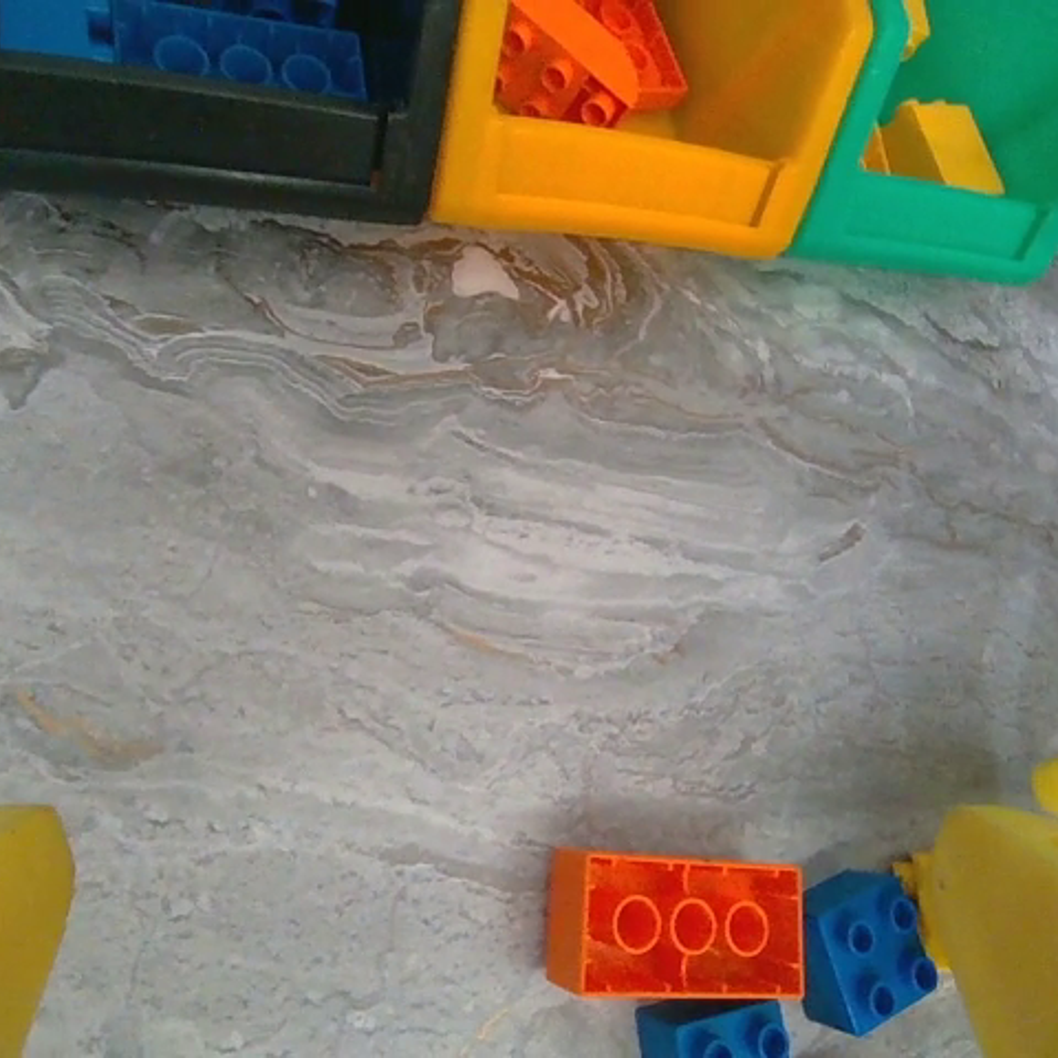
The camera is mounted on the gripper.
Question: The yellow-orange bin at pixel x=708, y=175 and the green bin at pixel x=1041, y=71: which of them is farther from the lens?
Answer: The green bin.

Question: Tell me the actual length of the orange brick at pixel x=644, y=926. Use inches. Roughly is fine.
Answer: 3 in.

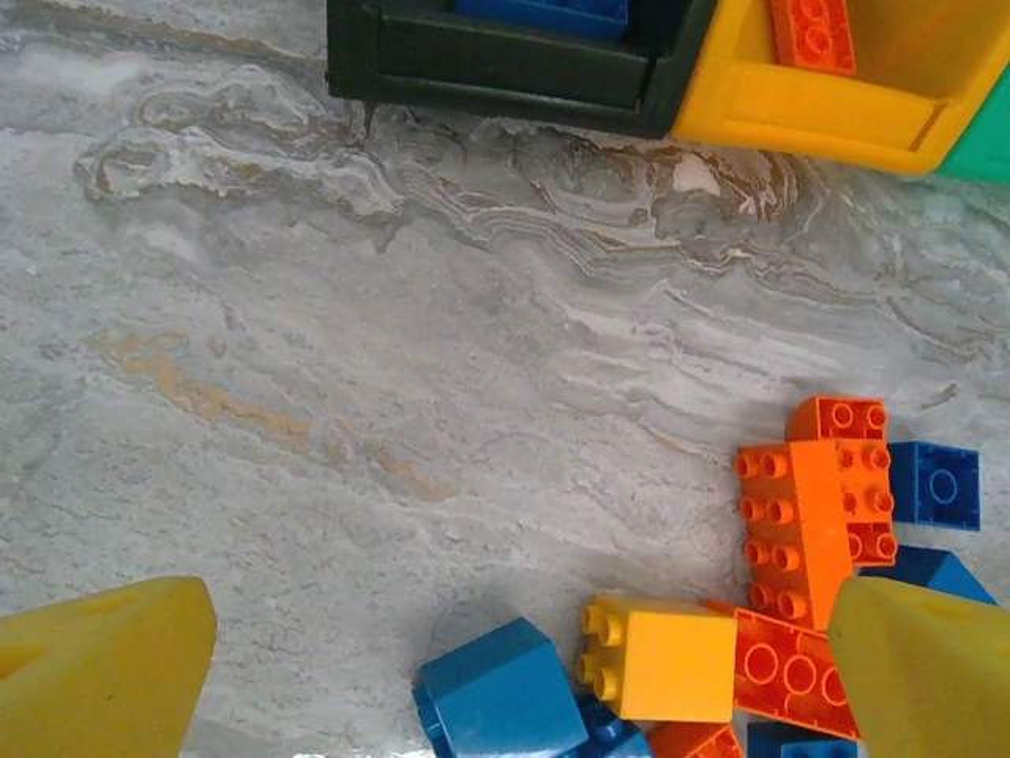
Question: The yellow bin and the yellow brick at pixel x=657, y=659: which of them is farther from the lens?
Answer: The yellow bin.

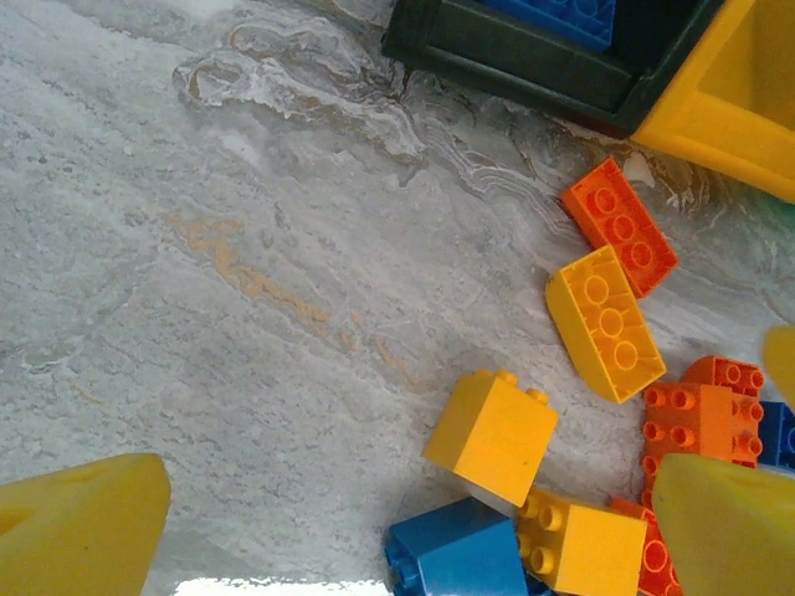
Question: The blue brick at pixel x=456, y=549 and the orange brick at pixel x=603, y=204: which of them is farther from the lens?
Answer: The orange brick.

